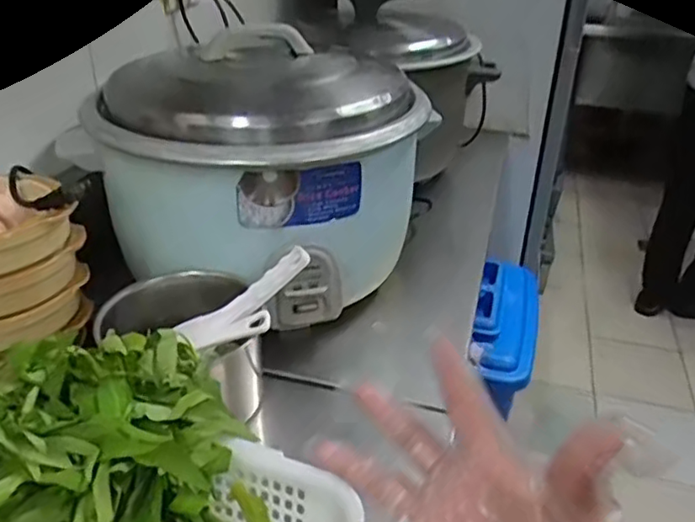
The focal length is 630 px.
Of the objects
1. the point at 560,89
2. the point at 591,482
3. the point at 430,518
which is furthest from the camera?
the point at 560,89

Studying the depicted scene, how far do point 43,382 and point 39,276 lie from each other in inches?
8.49

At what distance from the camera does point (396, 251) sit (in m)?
0.93

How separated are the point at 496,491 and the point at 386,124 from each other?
0.56 meters

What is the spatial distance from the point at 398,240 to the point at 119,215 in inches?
15.10

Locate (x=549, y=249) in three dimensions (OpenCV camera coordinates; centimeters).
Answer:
(83.5, -4.7, 260.6)

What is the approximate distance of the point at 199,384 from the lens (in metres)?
0.53

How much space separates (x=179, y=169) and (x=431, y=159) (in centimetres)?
85.7

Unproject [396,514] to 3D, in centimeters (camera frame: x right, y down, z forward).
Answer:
(2.5, 12.8, 31.8)

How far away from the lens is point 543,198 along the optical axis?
75.19 inches

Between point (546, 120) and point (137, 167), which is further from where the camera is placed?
point (546, 120)

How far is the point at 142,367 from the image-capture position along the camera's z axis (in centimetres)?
50.8

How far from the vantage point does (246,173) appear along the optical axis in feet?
2.25

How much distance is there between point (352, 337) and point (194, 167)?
307mm

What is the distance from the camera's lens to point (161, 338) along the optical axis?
52.4 centimetres

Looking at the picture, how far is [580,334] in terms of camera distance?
265.1 centimetres

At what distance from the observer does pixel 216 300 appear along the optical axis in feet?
2.36

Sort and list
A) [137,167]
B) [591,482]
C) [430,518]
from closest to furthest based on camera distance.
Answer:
[591,482] < [430,518] < [137,167]

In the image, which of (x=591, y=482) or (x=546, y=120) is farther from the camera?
(x=546, y=120)

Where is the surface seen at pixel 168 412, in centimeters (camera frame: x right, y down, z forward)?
(-13.5, 11.4, 47.5)

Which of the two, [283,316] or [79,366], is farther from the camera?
[283,316]

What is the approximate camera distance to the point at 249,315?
679 millimetres

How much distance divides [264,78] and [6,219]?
0.40 meters
